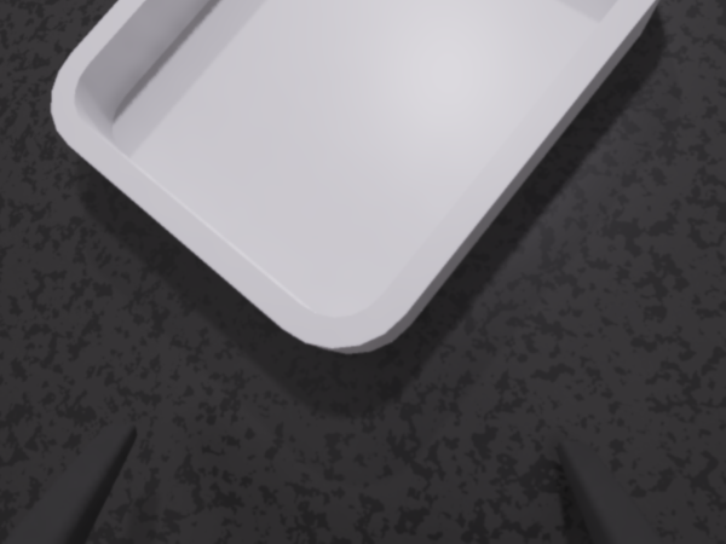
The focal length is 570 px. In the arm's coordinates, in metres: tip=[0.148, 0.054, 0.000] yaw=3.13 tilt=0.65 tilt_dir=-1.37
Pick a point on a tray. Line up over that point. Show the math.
Tray: at (343, 116)
Spot straight below the gripper: (355, 434)
Gap right in the image ≈ -0.006 m
Gap up in the image ≈ 0.096 m
Image right, in the arm's axes = (cos(yaw), sin(yaw)) = (cos(3.13), sin(3.13)) = (-1.000, 0.012)
Image up, in the arm's axes = (-sin(yaw), cos(yaw)) = (-0.012, -1.000)
Move = gap right × image right + gap up × image up = -0.006 × (-1.000, 0.012) + 0.096 × (-0.012, -1.000) = (0.005, -0.096) m
New position = tip + move = (0.148, 0.054) + (0.005, -0.096) = (0.153, -0.042) m
Distance to move = √(0.005² + (-0.096)²) = 0.096 m
Already lined up (within 0.02 m)? 0.096 ≥ 0.02, so no
